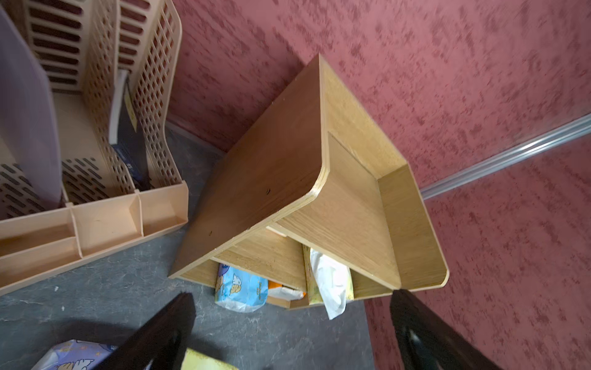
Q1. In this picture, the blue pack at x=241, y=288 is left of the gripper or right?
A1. Left.

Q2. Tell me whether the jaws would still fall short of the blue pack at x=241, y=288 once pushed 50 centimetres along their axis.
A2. No

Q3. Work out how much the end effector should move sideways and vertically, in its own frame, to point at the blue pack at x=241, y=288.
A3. Left by 11.1 centimetres / down by 29.6 centimetres.

